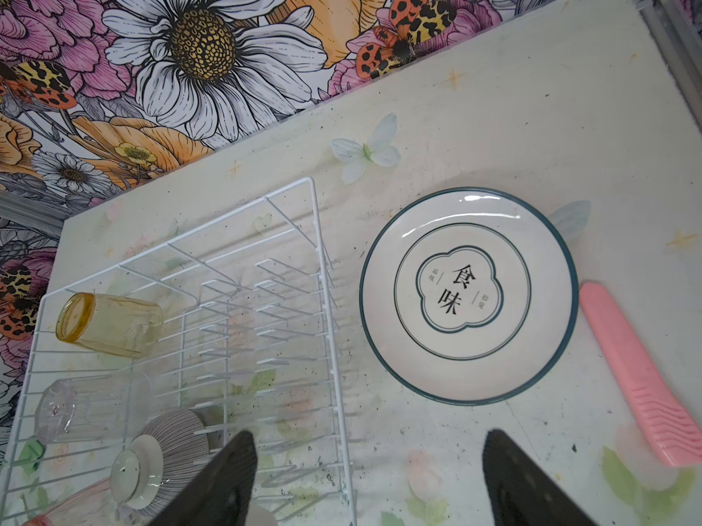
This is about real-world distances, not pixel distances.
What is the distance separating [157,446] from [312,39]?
0.523 meters

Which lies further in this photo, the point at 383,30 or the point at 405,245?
the point at 383,30

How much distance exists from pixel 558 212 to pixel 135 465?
519 millimetres

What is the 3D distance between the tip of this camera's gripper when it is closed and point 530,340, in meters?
0.226

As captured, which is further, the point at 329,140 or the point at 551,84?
the point at 329,140

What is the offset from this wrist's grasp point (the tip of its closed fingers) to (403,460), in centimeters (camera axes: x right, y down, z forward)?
(4.9, 13.3, 19.7)

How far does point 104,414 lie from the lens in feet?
1.275

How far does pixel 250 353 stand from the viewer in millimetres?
408

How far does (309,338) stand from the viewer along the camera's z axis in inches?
14.84

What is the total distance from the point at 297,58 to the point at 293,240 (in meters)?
0.255

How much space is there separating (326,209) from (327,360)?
19.5 centimetres

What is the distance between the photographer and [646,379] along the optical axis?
21.8 cm

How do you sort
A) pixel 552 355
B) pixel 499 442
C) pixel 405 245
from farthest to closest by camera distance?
pixel 405 245 → pixel 552 355 → pixel 499 442

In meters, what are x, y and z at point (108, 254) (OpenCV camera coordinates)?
(-0.485, -0.015, 0.629)

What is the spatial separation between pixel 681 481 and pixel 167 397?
0.583 meters

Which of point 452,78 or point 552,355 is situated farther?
point 452,78

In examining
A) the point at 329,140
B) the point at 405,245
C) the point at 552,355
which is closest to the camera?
the point at 552,355

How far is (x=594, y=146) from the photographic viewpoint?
0.300 m

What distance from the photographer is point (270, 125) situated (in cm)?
56.3

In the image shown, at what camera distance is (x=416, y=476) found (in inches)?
10.99

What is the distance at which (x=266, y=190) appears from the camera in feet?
1.607

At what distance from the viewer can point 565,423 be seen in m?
0.242

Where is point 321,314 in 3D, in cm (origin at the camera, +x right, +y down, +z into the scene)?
(-3.6, 6.4, 37.9)

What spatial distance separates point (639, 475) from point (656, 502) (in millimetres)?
18

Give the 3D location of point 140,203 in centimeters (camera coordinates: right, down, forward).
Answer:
(-42.3, -11.2, 63.4)

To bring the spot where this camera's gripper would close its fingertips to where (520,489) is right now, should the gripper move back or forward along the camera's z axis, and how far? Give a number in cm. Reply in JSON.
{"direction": "back", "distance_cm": 2.6}

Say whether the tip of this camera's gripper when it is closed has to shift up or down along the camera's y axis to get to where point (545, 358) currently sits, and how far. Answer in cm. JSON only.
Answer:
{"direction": "down", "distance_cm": 2.0}
